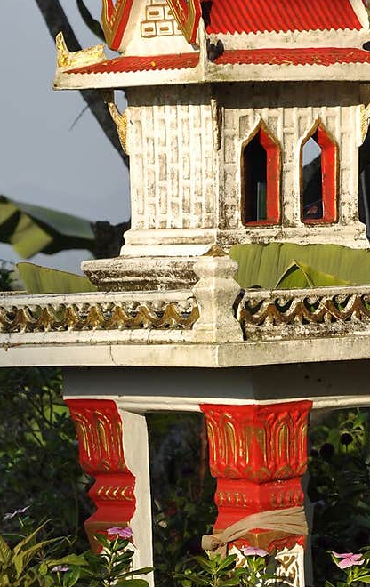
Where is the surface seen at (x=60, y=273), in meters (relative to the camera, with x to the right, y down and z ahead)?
(-0.61, -0.10, 7.78)

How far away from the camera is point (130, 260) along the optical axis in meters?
7.51

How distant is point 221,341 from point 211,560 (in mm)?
968

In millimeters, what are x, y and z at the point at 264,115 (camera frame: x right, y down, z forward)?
(372, -829, 7399)

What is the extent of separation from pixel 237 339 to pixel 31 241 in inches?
524

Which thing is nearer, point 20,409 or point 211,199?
point 211,199

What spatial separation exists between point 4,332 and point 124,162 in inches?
188

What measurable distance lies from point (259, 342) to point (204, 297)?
0.29 m

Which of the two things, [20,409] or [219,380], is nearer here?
[219,380]

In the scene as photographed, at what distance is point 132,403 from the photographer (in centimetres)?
733

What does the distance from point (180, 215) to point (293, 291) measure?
3.62 feet

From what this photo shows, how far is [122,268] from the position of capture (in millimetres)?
7505

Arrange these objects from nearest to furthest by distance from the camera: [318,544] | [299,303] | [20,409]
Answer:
[299,303], [318,544], [20,409]

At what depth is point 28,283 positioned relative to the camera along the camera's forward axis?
7.85 metres

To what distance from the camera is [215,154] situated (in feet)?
23.9

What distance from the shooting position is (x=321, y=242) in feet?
24.6

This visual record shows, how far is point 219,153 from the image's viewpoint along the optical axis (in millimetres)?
7298

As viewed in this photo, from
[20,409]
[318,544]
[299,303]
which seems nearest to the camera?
[299,303]

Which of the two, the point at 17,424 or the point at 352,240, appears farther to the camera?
the point at 17,424

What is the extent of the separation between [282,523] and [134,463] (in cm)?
100

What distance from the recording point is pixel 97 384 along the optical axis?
293 inches

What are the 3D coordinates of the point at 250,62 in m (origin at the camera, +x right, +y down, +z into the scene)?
(0.29, -1.03, 7.11)

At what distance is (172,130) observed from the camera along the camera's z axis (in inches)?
294
